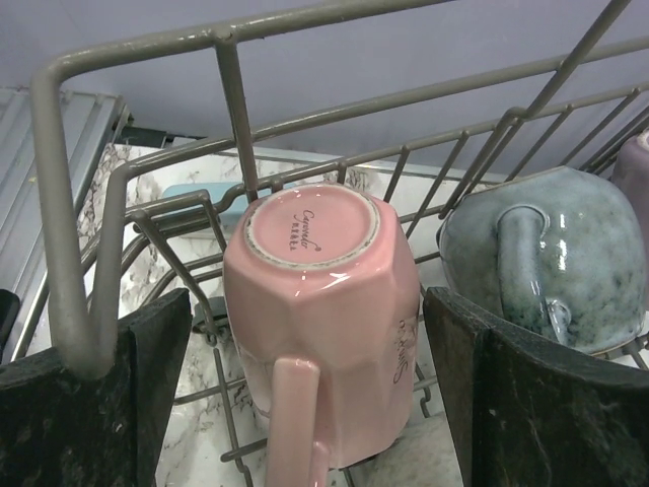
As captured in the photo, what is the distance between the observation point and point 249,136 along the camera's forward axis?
11.3cm

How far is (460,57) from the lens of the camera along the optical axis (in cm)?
29.7

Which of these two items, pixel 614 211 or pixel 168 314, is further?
pixel 614 211

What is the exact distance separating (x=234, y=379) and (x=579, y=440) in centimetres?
24.3

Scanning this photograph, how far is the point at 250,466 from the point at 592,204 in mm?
246

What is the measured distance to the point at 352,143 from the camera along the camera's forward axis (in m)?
0.387

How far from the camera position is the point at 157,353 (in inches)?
4.60

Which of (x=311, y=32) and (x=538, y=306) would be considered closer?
(x=538, y=306)

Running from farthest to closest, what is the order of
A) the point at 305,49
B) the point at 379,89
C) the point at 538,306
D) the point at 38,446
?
the point at 379,89
the point at 305,49
the point at 538,306
the point at 38,446

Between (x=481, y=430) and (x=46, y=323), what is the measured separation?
12.00 inches

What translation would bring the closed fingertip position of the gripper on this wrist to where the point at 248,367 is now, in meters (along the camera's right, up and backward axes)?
(-0.019, -0.022, 0.018)

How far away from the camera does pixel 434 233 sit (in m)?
0.335

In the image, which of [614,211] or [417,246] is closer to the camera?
[614,211]

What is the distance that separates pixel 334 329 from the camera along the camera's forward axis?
0.375ft

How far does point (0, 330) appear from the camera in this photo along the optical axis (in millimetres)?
273

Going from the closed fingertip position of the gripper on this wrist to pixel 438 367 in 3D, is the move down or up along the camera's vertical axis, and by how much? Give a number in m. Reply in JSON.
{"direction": "down", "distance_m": 0.023}

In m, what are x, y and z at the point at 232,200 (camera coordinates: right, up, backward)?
(-0.038, 0.018, -0.163)

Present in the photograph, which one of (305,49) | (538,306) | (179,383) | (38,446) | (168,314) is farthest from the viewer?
(305,49)

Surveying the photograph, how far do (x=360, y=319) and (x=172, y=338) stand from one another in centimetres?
6.2

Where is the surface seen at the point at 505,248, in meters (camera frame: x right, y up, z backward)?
(0.075, -0.001, -0.166)

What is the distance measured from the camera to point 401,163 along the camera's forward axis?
0.179 meters

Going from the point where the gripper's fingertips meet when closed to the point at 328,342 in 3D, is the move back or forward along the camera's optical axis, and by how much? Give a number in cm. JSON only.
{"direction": "back", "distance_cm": 3.4}

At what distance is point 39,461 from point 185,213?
0.356ft

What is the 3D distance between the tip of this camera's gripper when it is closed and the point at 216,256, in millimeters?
83

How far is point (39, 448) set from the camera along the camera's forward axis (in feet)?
0.223

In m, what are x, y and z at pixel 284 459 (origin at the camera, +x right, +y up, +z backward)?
(-0.012, -0.060, -0.112)

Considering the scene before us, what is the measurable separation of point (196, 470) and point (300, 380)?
7.49 inches
